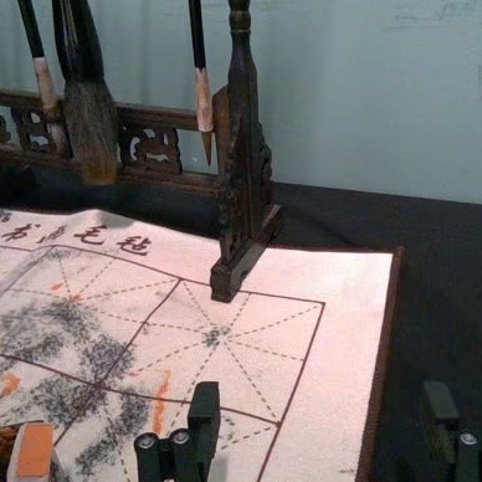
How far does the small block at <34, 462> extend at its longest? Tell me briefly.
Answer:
Estimated 0.020 m.
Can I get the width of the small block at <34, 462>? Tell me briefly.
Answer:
Roughly 0.011 m.
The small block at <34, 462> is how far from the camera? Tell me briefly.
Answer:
Its depth is about 0.178 m.
